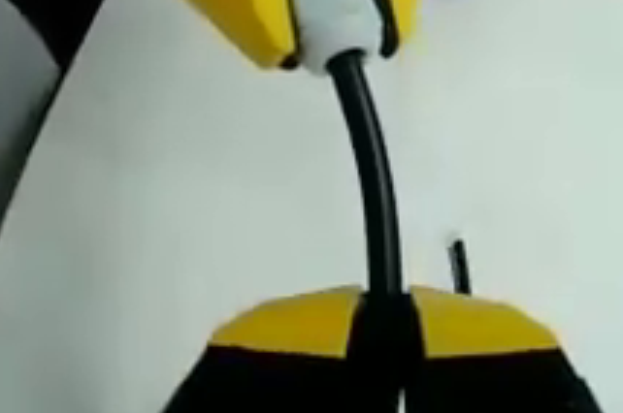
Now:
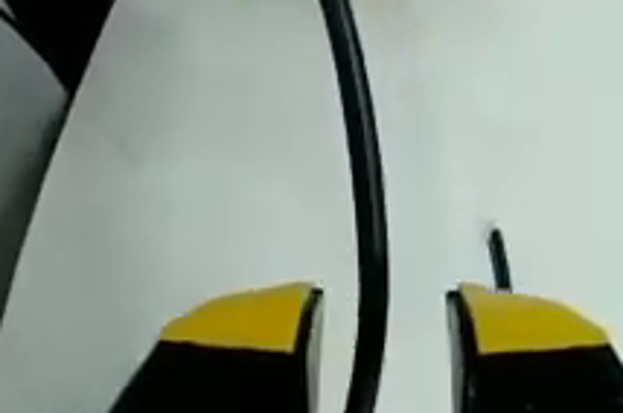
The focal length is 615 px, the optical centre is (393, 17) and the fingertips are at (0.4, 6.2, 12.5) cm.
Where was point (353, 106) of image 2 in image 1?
[368, 161]
